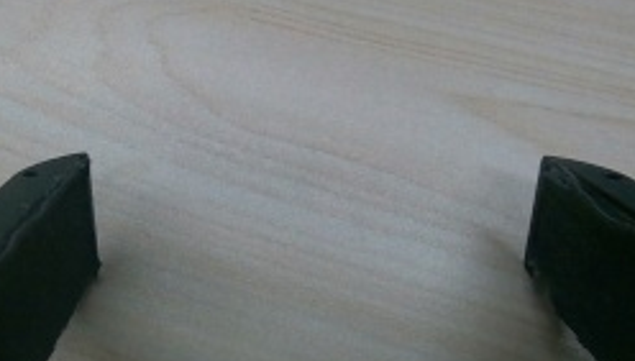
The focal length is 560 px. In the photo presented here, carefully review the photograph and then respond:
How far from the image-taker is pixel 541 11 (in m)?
0.14

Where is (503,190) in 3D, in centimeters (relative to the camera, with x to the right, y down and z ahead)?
(3.6, 0.2, 11.4)

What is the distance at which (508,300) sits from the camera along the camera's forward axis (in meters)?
0.10

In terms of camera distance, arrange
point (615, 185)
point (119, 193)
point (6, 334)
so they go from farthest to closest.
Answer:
point (119, 193) → point (615, 185) → point (6, 334)

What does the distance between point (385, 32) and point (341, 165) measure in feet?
0.12

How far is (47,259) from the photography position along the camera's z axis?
6.9cm

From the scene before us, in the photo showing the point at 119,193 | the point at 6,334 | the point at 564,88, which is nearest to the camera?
the point at 6,334

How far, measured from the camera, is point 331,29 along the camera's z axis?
0.13 m

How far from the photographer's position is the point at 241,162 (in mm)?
112

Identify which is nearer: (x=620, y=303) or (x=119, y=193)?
(x=620, y=303)

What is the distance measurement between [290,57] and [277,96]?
0.01m

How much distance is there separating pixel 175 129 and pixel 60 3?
47mm

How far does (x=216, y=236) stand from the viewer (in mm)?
105

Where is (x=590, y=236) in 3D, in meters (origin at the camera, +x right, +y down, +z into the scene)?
(0.036, 0.007, 0.079)

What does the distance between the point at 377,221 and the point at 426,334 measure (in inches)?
0.86

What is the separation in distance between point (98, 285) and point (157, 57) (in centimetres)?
5.2

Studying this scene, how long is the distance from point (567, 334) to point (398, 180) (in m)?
0.04

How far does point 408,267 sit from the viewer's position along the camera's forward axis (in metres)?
0.10

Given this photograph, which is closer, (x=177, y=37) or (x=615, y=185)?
(x=615, y=185)

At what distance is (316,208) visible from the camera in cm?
10.9

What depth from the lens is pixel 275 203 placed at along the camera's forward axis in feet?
0.36

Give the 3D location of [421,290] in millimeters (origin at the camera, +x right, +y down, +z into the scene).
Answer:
(18, 20, 104)
